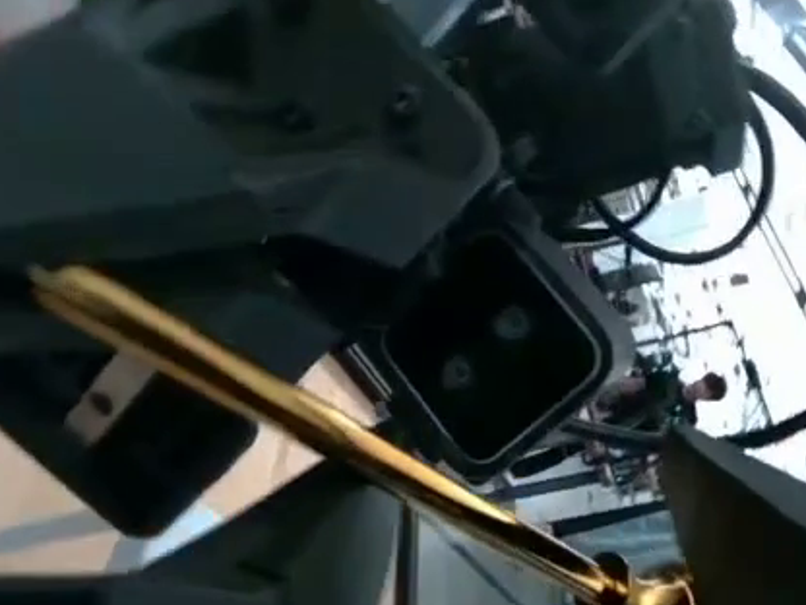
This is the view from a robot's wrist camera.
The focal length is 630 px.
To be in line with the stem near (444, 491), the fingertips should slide 1.6cm left.
